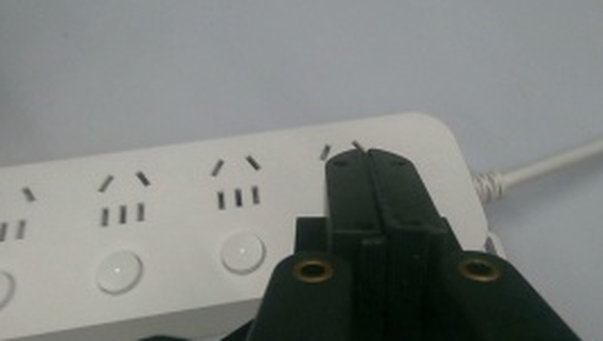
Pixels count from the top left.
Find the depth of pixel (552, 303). about 0.202 metres
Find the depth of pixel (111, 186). about 0.196 metres
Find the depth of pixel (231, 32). about 0.284 metres
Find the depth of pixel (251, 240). about 0.183 metres
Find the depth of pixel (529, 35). about 0.283 metres
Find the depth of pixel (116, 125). about 0.248 metres
